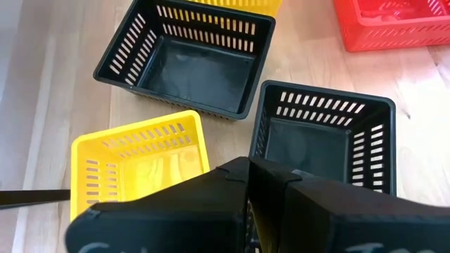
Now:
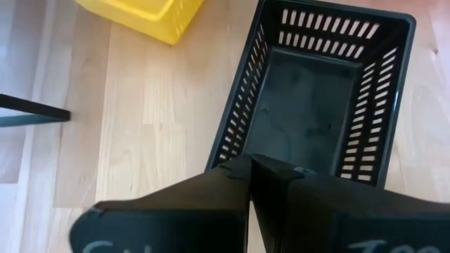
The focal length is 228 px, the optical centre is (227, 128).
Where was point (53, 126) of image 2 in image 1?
[52, 207]
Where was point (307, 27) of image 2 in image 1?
[303, 104]
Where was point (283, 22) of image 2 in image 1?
[282, 100]
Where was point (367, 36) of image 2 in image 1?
[355, 112]
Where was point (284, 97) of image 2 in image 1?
[286, 164]
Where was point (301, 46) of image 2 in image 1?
[297, 117]
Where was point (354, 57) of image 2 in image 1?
[344, 125]
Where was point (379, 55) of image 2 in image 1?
[367, 124]
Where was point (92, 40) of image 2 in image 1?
[92, 114]
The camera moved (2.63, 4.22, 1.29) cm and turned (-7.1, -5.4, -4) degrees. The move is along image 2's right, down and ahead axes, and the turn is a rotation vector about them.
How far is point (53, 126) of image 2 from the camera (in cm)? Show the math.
Match in image 1: (52, 207)
Lens distortion: small
Without the rotation = (52, 207) rotated by (7.1, 5.4, 4) degrees = (85, 162)
Shift in y = 162 - 126 = 36 px
Pixels from centre = 162 - 128 = 34 px
Depth = (focal length * move down - pixels from centre * move ahead) / shift = (228 * 4.22 - 34 * 1.29) / 36 = (962.16 - 43.86) / 36 = 918.3 / 36 = 25.5 cm
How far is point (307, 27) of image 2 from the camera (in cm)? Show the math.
Match in image 1: (303, 104)
Lens distortion: small
Without the rotation = (303, 104) rotated by (7.1, 5.4, 4) degrees = (332, 80)
Shift in y = 80 - 27 = 53 px
Pixels from centre = 80 - 128 = -48 px
Depth = (focal length * move down - pixels from centre * move ahead) / shift = (228 * 4.22 - (-48) * 1.29) / 53 = (962.16 - (-61.92)) / 53 = 1024.08 / 53 = 19.3 cm
